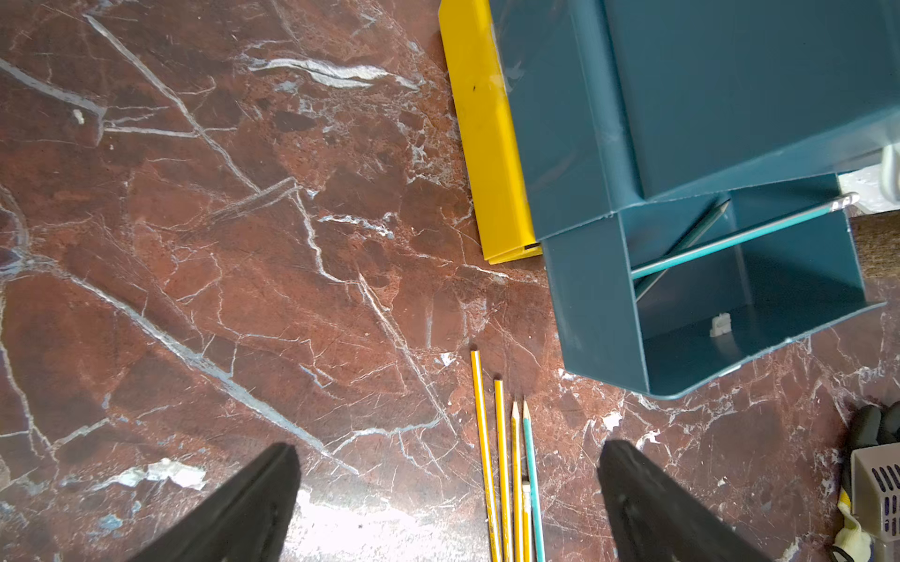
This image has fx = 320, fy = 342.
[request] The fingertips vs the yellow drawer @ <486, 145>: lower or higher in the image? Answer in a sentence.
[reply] The fingertips are lower in the image.
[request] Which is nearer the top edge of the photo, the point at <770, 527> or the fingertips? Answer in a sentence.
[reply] The fingertips are closer to the top edge than the point at <770, 527>.
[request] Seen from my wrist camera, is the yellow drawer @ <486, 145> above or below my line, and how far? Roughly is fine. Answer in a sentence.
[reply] Looking through the wrist camera, the vertical separation between the gripper's forward line and the yellow drawer @ <486, 145> is 0.07 m up.
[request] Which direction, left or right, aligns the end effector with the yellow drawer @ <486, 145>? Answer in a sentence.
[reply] For alignment with the yellow drawer @ <486, 145>, the direction of travel is right.
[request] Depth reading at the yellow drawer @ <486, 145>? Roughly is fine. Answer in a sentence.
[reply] In this image, the depth of the yellow drawer @ <486, 145> is roughly 0.22 m.
